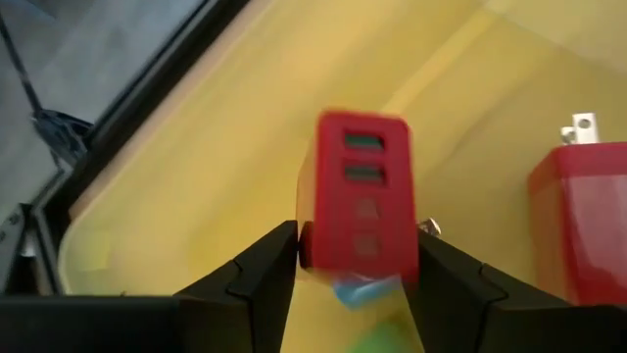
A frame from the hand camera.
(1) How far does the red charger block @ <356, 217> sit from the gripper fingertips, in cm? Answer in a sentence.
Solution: It measures 2.9cm.
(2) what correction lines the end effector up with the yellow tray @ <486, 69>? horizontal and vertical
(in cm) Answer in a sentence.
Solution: Jog 7.7cm to the right and 5.4cm up.
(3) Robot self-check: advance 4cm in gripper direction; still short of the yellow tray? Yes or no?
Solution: yes
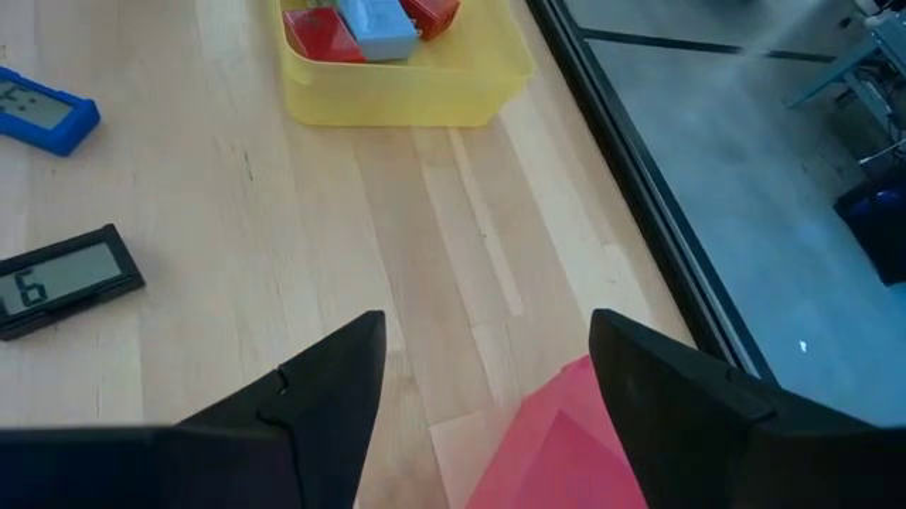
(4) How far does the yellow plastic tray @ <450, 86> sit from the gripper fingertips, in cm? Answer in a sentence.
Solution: It measures 26.5cm.
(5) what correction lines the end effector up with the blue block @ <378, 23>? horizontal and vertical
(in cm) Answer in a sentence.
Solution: Jog 6.9cm to the left and 9.8cm up.
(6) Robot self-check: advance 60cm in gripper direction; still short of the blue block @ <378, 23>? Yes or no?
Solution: no
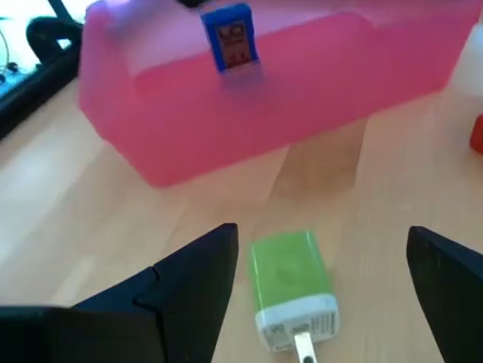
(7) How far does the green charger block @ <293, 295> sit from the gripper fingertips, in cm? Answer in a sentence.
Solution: It measures 3.6cm.
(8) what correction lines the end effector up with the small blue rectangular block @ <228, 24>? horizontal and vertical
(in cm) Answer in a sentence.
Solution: Jog 5.3cm to the left and 7.3cm up.
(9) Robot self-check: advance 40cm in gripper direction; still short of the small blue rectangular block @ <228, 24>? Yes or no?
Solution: no
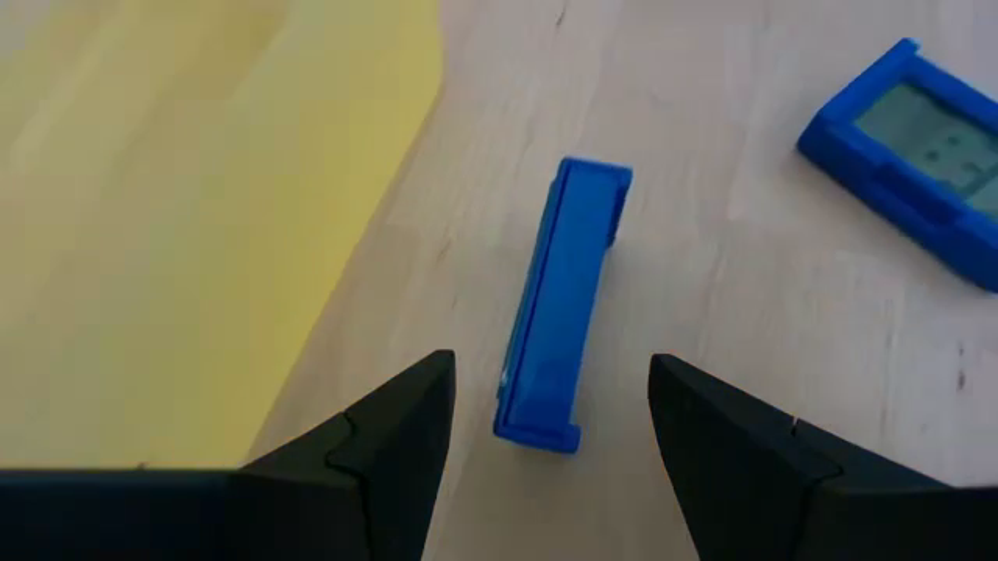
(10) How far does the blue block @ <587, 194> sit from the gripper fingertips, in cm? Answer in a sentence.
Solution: It measures 4.3cm.
